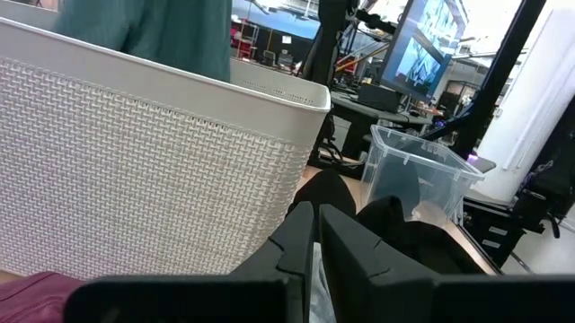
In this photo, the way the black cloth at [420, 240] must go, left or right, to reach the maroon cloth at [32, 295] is left.
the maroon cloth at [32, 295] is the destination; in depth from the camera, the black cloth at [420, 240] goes closer
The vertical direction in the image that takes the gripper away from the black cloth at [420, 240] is up.
